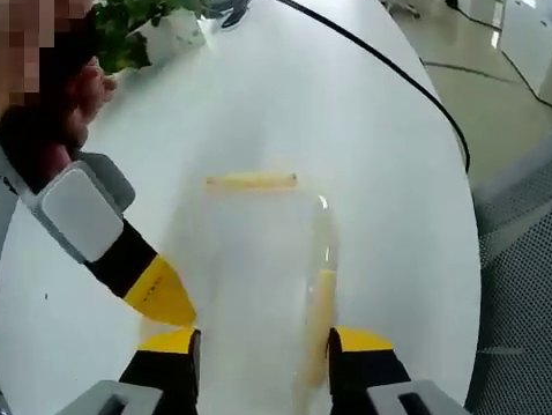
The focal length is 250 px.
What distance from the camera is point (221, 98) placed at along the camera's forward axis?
354 millimetres

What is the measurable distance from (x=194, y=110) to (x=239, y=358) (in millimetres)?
353

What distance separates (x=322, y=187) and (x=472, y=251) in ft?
0.527

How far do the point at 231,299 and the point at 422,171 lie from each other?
0.732 ft

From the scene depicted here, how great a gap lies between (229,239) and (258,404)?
0.520 feet

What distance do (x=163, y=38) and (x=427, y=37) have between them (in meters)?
2.220

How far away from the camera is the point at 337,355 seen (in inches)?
3.26

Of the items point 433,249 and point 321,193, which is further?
point 321,193

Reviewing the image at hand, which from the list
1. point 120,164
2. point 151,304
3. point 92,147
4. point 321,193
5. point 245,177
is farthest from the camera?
point 92,147

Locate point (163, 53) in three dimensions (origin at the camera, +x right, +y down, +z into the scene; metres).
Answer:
(-0.278, -0.384, 0.473)

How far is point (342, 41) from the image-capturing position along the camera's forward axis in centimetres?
36.1

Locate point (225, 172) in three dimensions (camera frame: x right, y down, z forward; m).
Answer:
(-0.058, -0.040, 0.277)

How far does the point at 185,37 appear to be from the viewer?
45.8 cm

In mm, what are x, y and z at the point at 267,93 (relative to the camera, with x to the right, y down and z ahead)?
(-13, -166, 328)

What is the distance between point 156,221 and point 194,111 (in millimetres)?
191

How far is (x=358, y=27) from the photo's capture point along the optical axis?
1.244ft

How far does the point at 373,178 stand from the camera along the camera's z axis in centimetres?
22.5

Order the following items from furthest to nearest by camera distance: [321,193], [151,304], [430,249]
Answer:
1. [321,193]
2. [430,249]
3. [151,304]

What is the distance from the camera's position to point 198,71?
0.433 meters

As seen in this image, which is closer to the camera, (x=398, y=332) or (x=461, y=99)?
(x=398, y=332)

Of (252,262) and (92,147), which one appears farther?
(92,147)

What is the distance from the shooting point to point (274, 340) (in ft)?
0.599

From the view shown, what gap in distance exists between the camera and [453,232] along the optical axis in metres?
0.180
